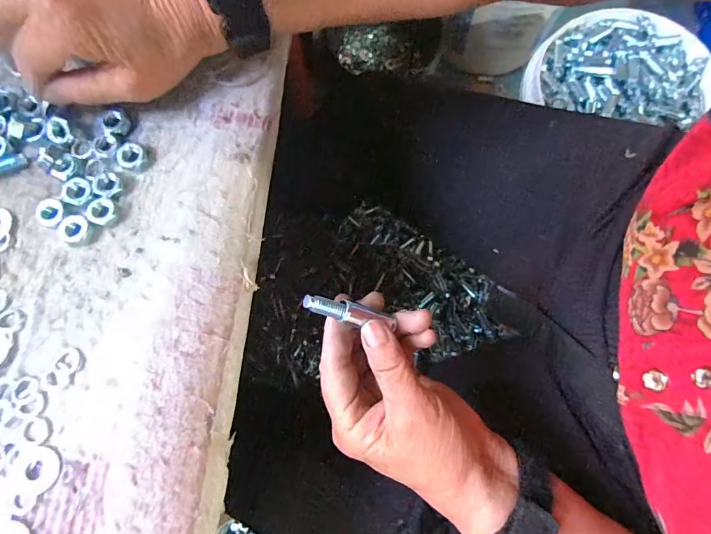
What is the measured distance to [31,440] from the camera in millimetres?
208

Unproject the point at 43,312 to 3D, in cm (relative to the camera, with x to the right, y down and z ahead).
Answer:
(-17.4, 2.6, 22.5)

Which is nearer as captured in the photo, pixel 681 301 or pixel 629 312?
pixel 681 301

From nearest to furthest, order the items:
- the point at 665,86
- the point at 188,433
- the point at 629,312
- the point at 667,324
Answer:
the point at 188,433 < the point at 667,324 < the point at 629,312 < the point at 665,86

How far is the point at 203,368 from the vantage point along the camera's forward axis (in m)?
0.22

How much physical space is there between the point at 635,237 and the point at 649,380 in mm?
88

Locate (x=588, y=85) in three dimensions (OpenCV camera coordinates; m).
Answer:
(0.328, -0.255, 0.567)

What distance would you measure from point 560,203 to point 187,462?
36.8 cm

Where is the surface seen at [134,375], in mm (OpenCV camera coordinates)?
(-115, 57, 211)

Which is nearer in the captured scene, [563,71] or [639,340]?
[639,340]

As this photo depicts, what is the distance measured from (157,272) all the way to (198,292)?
2.7 cm

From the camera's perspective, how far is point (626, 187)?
34.1cm

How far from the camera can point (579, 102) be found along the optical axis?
0.57 m

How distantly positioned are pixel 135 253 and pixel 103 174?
0.05 metres

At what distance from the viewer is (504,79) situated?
841 mm

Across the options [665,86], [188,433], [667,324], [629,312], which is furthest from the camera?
[665,86]

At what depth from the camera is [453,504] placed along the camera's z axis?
0.706ft

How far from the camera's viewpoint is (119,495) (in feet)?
0.64

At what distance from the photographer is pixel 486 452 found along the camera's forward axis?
0.762ft

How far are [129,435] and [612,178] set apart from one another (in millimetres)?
402

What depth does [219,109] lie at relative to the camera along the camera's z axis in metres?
0.25

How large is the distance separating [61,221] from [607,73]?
661 mm
